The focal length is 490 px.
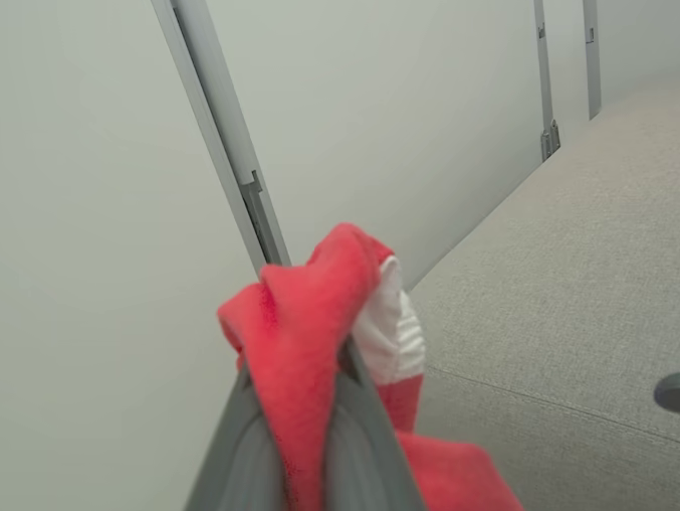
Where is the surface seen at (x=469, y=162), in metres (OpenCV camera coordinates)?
(0.322, -0.230, 1.242)

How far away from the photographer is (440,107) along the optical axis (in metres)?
1.11

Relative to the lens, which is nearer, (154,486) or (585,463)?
(585,463)

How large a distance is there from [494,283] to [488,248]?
9.3 centimetres

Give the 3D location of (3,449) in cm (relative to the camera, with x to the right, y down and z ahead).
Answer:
(-37.6, 21.6, 51.4)

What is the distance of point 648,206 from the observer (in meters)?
0.59

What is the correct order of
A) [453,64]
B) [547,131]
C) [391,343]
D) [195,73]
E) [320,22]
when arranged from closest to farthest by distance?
[391,343] → [195,73] → [320,22] → [453,64] → [547,131]

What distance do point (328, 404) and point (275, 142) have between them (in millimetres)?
730

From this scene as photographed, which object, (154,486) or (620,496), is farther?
(154,486)

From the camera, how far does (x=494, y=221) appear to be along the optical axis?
2.359 ft

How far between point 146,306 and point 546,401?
0.48 metres

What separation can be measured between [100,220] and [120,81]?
0.17m

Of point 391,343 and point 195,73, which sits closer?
point 391,343

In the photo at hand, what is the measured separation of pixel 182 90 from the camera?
2.107 feet

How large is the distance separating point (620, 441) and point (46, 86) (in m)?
0.64

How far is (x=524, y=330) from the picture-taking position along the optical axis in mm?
479

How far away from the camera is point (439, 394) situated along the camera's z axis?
49.0cm

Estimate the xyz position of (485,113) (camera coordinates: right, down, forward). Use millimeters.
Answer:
(371, -361, 1276)

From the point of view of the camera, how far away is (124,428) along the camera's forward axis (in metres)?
0.62

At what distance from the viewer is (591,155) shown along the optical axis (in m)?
0.82

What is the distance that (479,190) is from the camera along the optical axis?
1301 millimetres

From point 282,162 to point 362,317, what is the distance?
70.4 cm

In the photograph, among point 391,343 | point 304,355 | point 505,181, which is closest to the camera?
point 304,355
